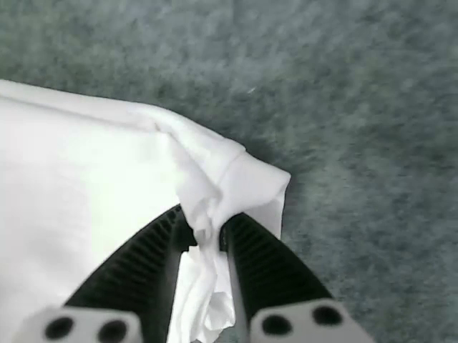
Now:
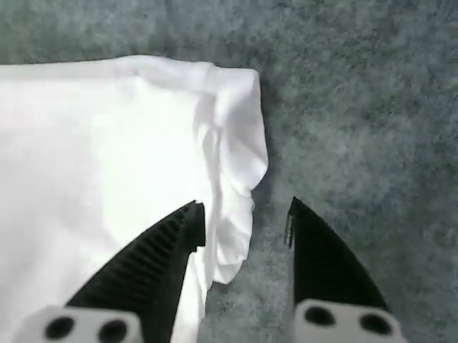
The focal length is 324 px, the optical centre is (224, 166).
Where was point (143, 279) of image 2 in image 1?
on the gripper
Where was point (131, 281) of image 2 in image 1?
on the gripper
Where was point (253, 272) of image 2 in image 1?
hidden
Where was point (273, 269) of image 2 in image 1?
hidden
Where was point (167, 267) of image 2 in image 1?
on the gripper
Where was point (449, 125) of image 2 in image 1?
out of view
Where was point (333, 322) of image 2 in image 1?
on the gripper
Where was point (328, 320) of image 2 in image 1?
on the gripper
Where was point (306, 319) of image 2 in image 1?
on the gripper
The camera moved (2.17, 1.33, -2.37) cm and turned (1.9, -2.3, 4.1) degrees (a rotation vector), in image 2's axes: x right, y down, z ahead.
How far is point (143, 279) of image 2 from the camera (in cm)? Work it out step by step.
Same point in image 1: it moves with the camera, so can't triangulate
Estimated depth ≈ 9.0 cm
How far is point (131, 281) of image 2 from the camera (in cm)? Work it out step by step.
Same point in image 1: it moves with the camera, so can't triangulate
Estimated depth ≈ 8.9 cm
